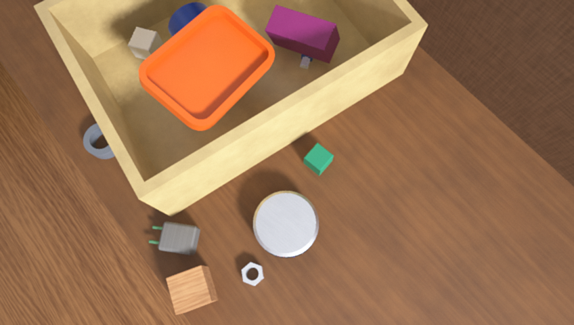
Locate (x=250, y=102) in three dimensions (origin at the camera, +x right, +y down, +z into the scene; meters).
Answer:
(-0.054, -0.089, 0.594)

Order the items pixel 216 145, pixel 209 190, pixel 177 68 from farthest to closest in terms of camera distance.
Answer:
pixel 209 190 → pixel 177 68 → pixel 216 145

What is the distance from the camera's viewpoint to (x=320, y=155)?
0.541m

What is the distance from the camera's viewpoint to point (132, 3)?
577 mm

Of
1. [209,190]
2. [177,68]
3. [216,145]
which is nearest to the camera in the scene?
[216,145]

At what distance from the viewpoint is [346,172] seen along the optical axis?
1.847 feet

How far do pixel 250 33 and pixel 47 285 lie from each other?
1.378 metres

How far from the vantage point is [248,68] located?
50.9 centimetres

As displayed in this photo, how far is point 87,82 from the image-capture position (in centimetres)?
47.7

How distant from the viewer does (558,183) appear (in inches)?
21.77

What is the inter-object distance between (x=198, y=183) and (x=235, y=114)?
136mm

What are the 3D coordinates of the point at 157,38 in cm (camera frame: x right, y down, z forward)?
(-19.5, -18.7, 60.0)

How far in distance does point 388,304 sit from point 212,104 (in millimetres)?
336

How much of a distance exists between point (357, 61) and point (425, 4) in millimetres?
407

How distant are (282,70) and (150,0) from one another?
221 millimetres

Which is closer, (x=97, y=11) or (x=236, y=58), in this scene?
(x=236, y=58)

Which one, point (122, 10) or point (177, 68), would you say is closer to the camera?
point (177, 68)

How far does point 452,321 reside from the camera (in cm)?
50.4

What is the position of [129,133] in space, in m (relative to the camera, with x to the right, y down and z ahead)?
(-0.211, -0.039, 0.535)

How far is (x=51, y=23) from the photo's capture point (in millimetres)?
502

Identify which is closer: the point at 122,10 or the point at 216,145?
the point at 216,145

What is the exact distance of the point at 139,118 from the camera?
0.589 meters

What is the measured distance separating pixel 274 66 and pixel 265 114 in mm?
175
